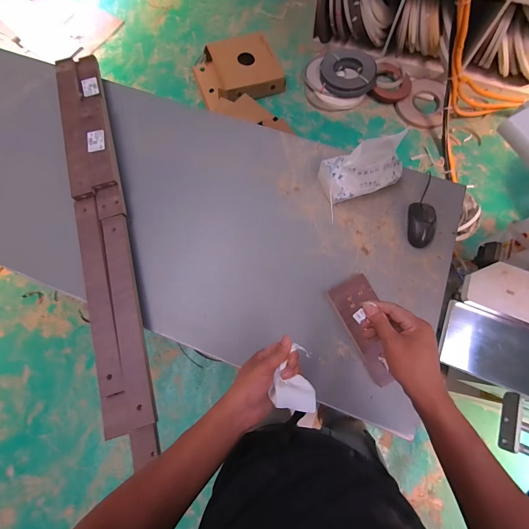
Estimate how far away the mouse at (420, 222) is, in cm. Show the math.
Opposite edges: (422, 202), (420, 248)
Actual size ≈ 10.8 cm
Size in the image = sqrt((422 - 420)^2 + (248 - 202)^2) = 46 px
Focal length ≈ 270 px
Depth = focal length * actual size / size in the image = 270 * 10.8 / 46 = 63.4 cm
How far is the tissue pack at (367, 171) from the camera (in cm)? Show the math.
Opposite edges: (319, 169), (405, 135)
Actual size ≈ 21.2 cm
Size in the image = sqrt((405 - 319)^2 + (169 - 135)^2) = 92 px
Depth = focal length * actual size / size in the image = 270 * 21.2 / 92 = 62.2 cm
